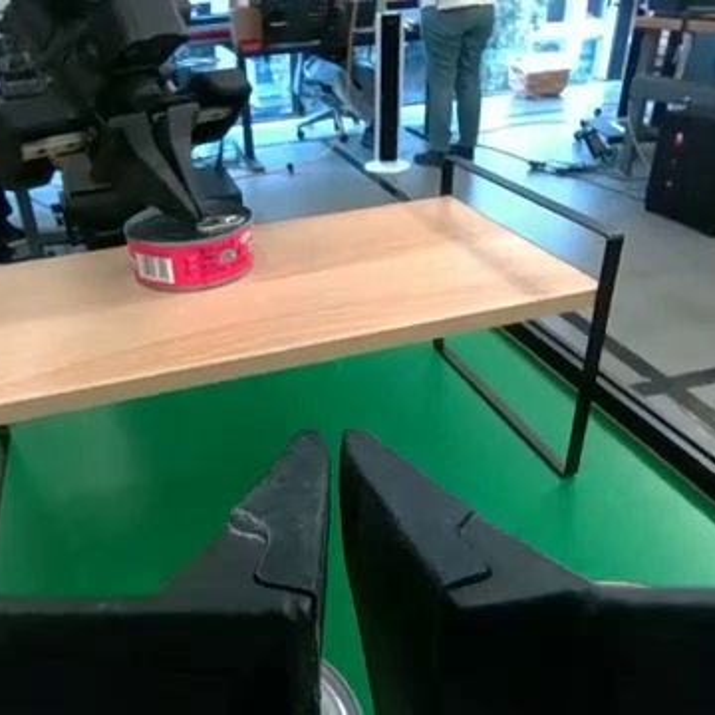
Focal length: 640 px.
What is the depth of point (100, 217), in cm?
66.7
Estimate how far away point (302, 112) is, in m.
3.82
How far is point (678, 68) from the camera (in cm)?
305.0
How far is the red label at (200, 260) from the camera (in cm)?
41.4
